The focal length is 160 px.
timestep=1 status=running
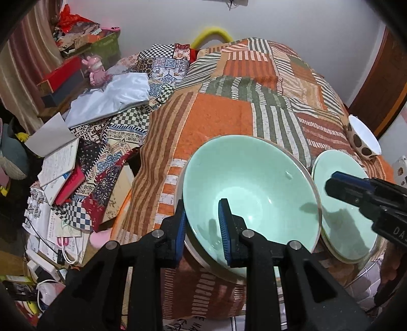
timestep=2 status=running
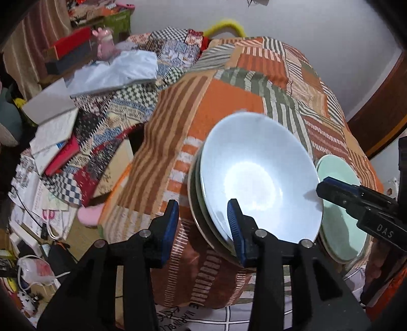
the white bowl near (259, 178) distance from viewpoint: 16.8 cm
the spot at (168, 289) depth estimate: 11.1 cm
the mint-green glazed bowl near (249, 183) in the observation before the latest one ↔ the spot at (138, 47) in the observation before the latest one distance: 177.1 cm
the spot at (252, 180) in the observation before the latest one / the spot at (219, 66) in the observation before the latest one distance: 42.4 cm
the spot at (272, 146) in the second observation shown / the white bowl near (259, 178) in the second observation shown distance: 4.0 cm
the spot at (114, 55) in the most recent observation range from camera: 57.2 cm
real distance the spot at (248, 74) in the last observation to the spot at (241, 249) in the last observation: 39.7 cm
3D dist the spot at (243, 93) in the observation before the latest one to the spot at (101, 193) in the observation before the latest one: 40.6 cm
